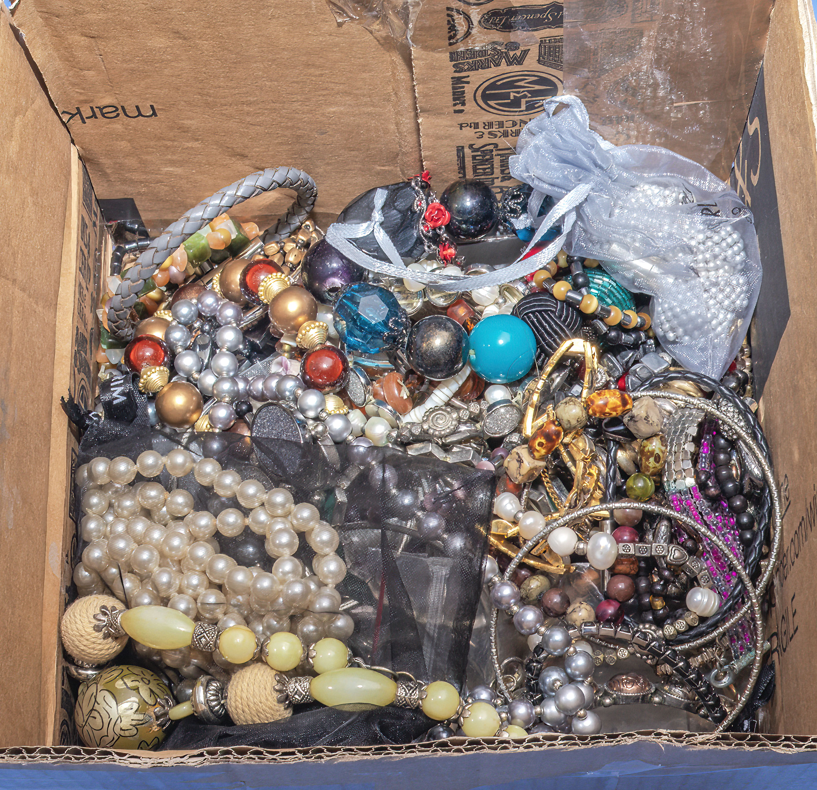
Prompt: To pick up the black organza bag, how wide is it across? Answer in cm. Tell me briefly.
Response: The black organza bag: about 12.7 centimeters.

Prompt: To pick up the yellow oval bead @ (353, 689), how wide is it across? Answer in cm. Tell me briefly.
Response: The yellow oval bead @ (353, 689): about 1.3 centimeters.

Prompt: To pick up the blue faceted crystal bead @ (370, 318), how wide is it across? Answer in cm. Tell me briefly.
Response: The blue faceted crystal bead @ (370, 318): about 2.5 centimeters.

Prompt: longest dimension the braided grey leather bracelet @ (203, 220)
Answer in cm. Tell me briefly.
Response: Approximately 9.1 centimeters.

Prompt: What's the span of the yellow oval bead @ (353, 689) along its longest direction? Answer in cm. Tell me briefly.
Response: Estimated 2.6 centimeters.

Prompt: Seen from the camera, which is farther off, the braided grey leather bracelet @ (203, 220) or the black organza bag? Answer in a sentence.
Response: I think the braided grey leather bracelet.

